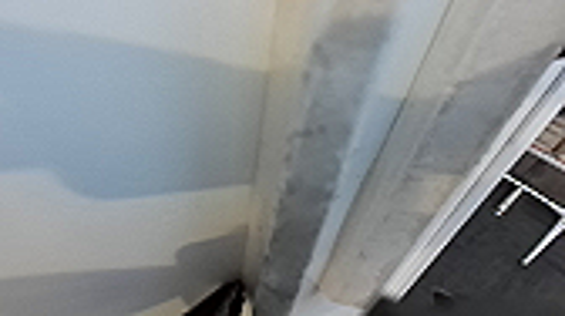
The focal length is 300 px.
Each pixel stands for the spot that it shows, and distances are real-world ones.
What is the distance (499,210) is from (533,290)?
1.544 feet

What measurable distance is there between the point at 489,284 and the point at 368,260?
1460 mm

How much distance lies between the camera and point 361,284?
18.3cm

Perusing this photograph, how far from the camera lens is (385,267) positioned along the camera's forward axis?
16.9cm

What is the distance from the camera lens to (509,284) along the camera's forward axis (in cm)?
128.4

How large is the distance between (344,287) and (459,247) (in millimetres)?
1484

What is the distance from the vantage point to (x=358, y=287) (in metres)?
0.186

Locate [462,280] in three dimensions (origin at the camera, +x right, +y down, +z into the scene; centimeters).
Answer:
(77.9, 48.5, 126.9)

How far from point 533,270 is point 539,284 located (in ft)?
0.215

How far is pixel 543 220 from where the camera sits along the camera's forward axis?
1.607 metres

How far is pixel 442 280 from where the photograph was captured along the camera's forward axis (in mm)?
1261

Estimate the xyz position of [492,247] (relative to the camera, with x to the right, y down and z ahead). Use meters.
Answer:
(1.019, 0.384, 1.426)

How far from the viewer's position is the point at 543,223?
5.195 feet

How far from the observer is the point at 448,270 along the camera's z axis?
130.0cm

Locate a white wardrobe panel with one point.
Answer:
(361, 156)
